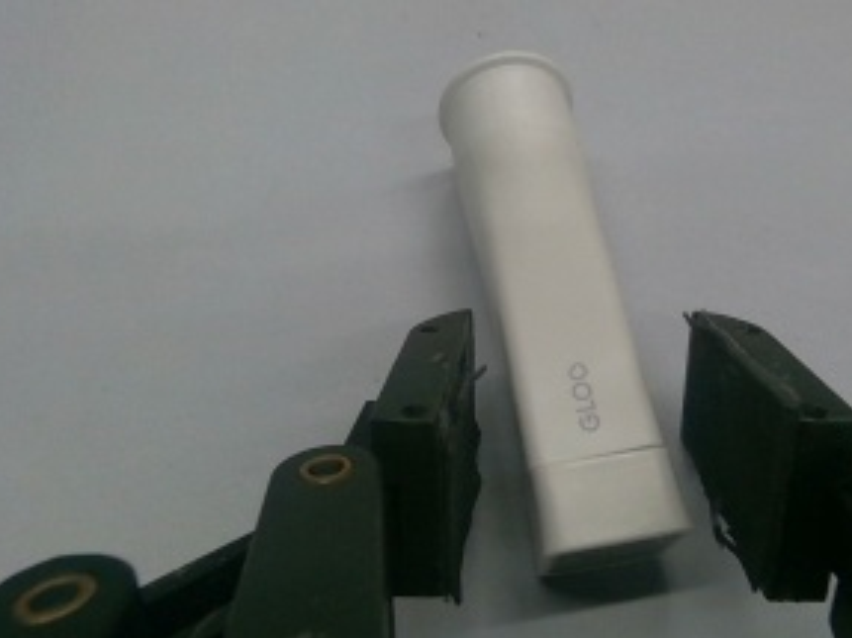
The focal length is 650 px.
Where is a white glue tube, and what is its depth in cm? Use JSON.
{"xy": [610, 514], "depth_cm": 8.4}
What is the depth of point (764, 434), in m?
0.074
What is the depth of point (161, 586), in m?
0.061
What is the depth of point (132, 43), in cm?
16.0
